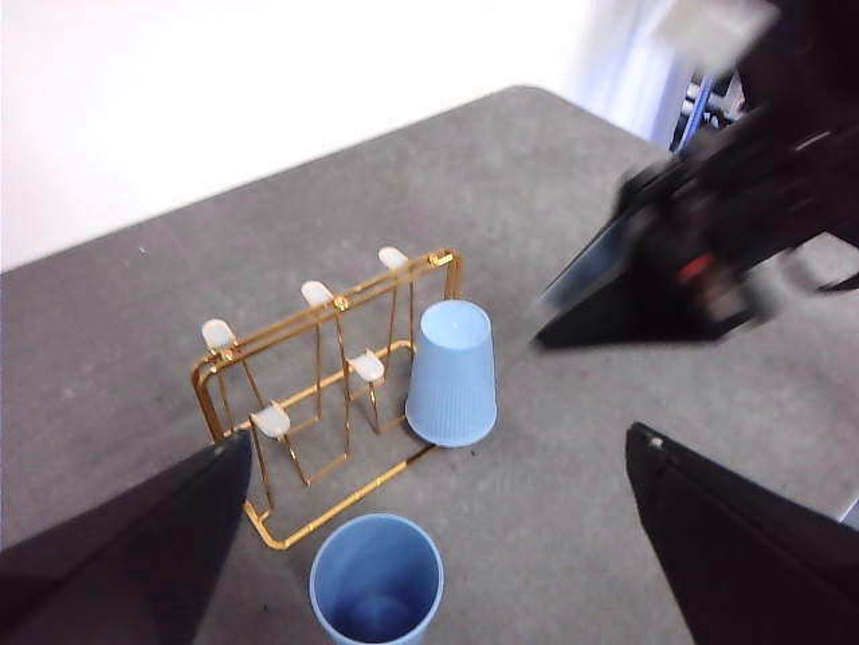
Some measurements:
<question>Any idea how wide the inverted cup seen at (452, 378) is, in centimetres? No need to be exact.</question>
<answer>7 cm</answer>
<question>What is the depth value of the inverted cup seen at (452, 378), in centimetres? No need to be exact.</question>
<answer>49 cm</answer>
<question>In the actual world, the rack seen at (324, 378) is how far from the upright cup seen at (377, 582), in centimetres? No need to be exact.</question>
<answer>23 cm</answer>
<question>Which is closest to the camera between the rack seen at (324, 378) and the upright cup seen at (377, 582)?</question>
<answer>The upright cup</answer>
